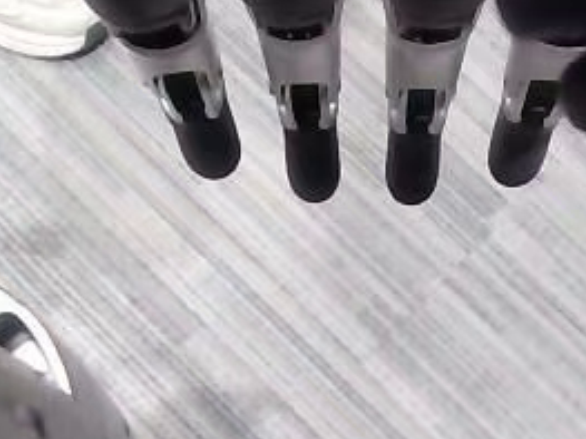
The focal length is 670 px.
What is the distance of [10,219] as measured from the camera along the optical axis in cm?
62.3

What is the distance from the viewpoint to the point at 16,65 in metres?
0.682

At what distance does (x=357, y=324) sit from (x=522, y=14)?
53.1 centimetres

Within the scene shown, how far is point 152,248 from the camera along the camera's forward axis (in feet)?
2.016

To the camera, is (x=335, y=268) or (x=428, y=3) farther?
(x=335, y=268)

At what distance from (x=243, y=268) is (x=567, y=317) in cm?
29.7

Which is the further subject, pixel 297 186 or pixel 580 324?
pixel 580 324

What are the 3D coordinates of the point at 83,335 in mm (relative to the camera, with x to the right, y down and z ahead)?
(-171, 98, 582)

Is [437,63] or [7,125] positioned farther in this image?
[7,125]

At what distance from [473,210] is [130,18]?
55.5 cm

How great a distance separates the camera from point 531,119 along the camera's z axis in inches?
5.80

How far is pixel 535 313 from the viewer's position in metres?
0.593

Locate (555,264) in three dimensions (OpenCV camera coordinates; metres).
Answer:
(0.247, 0.039, 0.614)

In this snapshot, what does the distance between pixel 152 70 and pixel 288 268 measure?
473mm

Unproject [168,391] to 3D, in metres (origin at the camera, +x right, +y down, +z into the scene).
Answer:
(-0.103, 0.142, 0.563)

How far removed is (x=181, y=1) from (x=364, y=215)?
52.8cm

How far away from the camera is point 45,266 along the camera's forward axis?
0.606 m

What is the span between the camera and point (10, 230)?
619 mm

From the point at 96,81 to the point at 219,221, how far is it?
17.3cm

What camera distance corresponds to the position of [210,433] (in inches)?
21.61

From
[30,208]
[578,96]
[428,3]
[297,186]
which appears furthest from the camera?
[30,208]

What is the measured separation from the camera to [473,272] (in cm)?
60.9

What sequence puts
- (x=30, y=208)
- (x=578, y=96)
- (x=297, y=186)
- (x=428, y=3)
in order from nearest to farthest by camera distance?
(x=578, y=96)
(x=428, y=3)
(x=297, y=186)
(x=30, y=208)
